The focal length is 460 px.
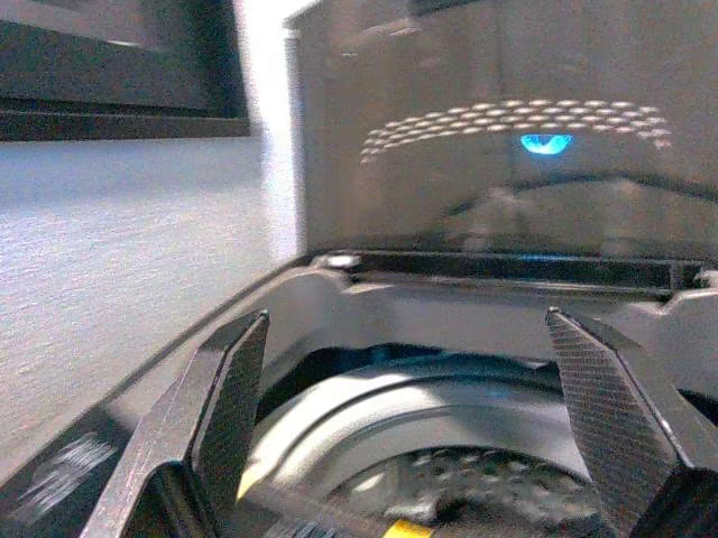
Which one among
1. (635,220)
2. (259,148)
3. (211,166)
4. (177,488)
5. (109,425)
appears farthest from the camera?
(259,148)

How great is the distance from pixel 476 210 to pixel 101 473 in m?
0.373

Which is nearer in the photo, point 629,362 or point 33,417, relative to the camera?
point 629,362

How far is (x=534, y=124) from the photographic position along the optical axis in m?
0.414

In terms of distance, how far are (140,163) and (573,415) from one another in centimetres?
52.0

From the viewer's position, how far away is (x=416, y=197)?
0.476 metres

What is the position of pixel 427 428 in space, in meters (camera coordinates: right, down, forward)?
(0.081, 0.196, 0.535)

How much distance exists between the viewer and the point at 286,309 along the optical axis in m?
0.470

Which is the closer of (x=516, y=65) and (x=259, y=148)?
(x=516, y=65)

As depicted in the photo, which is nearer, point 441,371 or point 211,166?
point 441,371

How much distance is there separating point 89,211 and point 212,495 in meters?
0.459

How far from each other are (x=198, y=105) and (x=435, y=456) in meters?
0.540

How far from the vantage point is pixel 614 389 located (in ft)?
0.273

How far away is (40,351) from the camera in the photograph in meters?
0.412

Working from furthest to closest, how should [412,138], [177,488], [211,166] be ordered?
[211,166] > [412,138] > [177,488]

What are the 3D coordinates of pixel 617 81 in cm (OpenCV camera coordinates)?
(21.6, -15.2, 37.8)

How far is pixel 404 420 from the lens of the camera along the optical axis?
527mm

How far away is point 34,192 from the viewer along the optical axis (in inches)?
15.85

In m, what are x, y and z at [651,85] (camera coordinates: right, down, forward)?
(0.239, -0.145, 0.370)

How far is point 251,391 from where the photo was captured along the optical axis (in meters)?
0.098

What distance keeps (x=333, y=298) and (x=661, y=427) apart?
423mm

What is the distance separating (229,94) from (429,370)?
18.05 inches

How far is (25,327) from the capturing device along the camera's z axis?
15.73 inches
